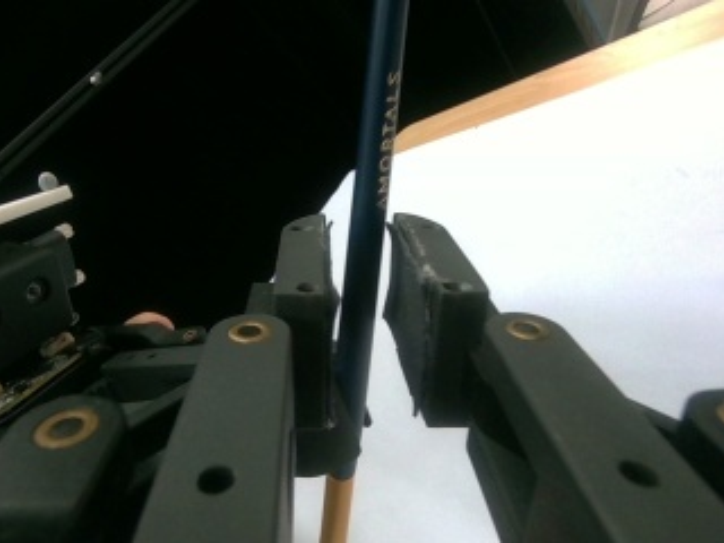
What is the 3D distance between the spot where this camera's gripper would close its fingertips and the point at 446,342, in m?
0.03

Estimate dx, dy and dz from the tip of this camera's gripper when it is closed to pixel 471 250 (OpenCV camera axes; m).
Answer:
(0.074, -0.021, 0.229)

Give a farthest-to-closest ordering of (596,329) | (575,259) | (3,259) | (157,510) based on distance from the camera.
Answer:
(575,259) > (596,329) > (3,259) > (157,510)

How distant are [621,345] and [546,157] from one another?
17.9cm

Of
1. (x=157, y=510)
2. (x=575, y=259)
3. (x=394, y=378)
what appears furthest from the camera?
(x=394, y=378)

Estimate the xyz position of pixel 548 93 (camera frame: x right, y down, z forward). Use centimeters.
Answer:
(16.8, -16.0, 45.6)

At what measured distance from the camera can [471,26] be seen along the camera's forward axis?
1299mm

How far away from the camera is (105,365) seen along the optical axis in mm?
156

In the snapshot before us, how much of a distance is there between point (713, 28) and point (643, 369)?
0.958ft

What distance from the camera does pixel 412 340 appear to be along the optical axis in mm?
92

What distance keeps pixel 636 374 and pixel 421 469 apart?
0.11m

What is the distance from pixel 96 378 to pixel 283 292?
0.364 ft

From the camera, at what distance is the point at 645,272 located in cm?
24.1

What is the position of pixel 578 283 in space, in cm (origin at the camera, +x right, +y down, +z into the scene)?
(11.1, 0.7, 26.2)

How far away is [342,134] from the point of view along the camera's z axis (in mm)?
1463

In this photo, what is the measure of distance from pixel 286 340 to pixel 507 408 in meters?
0.03

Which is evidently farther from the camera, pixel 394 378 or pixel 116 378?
pixel 394 378

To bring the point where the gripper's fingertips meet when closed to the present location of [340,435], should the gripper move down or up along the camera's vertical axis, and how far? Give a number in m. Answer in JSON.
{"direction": "down", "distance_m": 0.031}

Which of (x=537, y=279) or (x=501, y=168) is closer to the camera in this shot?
(x=537, y=279)

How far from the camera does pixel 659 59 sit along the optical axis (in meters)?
0.38

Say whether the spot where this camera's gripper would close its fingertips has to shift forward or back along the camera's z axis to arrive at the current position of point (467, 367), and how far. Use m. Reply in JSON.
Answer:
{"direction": "back", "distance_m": 0.030}

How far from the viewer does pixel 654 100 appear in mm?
322

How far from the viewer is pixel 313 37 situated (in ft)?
4.47

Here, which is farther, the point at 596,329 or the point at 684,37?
the point at 684,37

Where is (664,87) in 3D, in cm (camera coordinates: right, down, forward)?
(19.1, -11.7, 32.6)

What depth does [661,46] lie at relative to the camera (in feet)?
1.27

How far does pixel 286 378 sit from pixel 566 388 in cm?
3.6
